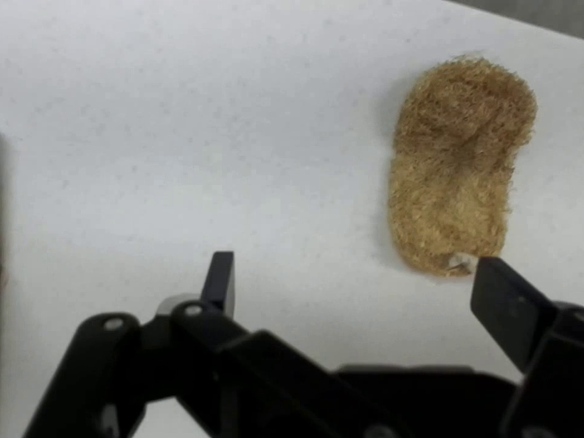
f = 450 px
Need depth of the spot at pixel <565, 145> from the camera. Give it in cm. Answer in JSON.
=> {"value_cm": 27.7}
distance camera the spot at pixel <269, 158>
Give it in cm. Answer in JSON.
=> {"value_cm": 29.6}
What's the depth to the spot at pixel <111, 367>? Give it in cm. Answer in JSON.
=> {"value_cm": 9.0}
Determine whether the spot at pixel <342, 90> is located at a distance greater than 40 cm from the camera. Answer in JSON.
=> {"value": false}
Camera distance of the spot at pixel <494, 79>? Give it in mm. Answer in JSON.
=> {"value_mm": 247}
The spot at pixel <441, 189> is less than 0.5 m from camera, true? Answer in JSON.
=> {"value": true}
